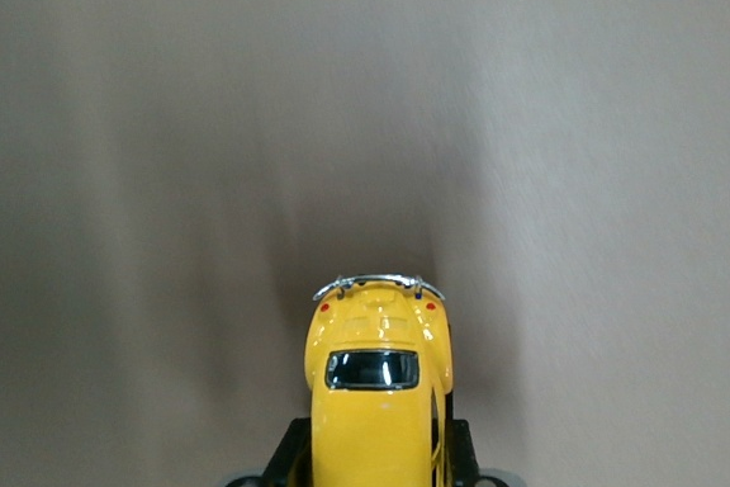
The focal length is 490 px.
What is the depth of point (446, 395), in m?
0.151
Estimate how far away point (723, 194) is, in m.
0.164
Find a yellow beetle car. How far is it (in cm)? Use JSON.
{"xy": [378, 368], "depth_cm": 13.3}
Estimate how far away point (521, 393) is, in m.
0.175
